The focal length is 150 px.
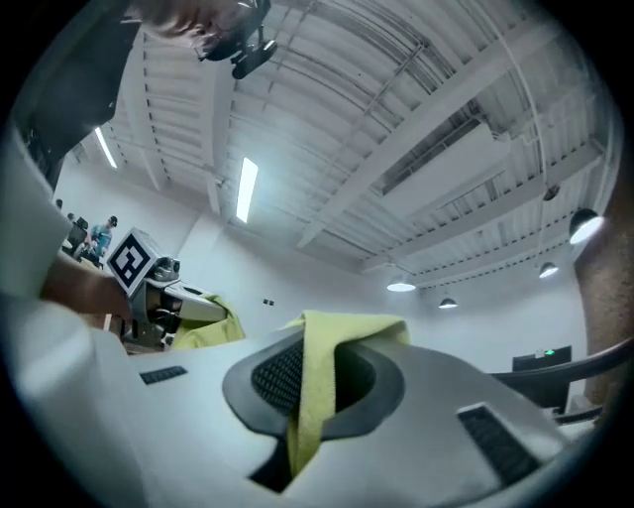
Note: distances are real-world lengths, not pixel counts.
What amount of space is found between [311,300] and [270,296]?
91.9 cm

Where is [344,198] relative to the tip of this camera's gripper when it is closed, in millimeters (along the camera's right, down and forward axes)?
(371, -736, 1789)

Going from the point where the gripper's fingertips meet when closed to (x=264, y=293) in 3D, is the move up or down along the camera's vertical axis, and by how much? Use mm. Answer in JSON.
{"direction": "down", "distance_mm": 815}

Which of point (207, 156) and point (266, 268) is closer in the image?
point (207, 156)

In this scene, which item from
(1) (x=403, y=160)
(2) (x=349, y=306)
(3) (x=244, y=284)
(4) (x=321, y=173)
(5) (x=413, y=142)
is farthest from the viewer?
(2) (x=349, y=306)

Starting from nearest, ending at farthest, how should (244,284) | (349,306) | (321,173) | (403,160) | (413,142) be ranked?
(413,142) < (403,160) < (321,173) < (244,284) < (349,306)

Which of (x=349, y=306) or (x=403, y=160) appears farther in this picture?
(x=349, y=306)

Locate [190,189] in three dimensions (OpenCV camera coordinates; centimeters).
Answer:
(-272.0, -133.3, 253.2)

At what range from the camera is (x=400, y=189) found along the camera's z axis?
1522 millimetres

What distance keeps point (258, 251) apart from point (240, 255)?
0.39 m

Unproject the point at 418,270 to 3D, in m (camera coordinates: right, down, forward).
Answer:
(3.030, 0.584, 3.932)

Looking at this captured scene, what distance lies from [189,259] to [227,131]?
221.8 cm

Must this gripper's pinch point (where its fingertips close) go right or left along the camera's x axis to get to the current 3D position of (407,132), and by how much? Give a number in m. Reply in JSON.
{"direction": "right", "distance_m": 0.838}

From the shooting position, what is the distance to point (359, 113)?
3.861 feet

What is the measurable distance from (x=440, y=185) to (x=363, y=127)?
1056mm

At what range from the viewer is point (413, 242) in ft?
8.97

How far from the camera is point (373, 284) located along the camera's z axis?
4.24 m

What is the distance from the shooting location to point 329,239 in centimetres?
341.8

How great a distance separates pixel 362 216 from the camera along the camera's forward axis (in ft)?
8.35

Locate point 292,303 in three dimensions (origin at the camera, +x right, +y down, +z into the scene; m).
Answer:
(-0.514, 1.128, 3.101)

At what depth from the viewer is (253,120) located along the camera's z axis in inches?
53.78

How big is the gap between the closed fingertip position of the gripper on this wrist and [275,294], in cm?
313.7

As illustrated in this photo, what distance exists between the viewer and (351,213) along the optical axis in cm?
254.8

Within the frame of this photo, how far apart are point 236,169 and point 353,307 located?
3.91m

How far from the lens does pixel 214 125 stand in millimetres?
1166

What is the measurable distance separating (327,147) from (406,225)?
192.6 centimetres
